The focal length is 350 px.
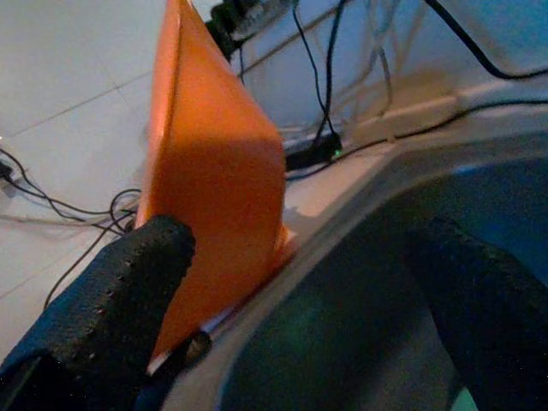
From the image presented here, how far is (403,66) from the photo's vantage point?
44.6cm

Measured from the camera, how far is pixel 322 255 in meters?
0.351

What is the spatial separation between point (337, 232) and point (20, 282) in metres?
0.733

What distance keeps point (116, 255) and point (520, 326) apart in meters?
0.079

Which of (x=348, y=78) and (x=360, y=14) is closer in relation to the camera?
(x=360, y=14)

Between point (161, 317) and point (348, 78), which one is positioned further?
point (348, 78)

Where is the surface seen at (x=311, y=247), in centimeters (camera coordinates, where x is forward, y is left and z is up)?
(36.6, -3.8, -4.9)

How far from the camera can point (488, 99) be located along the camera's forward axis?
39.7 centimetres

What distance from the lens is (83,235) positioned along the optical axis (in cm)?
79.3

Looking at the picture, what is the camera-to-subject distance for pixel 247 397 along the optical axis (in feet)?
0.871

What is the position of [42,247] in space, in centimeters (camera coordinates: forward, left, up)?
(75.0, 52.1, -10.3)

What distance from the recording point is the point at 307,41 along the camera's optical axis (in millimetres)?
512

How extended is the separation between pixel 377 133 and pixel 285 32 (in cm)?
21.0

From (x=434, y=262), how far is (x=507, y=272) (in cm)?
2.0

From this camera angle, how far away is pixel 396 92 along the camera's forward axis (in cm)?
47.8

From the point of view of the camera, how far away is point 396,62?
0.448 metres

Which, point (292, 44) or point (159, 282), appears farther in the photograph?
point (292, 44)
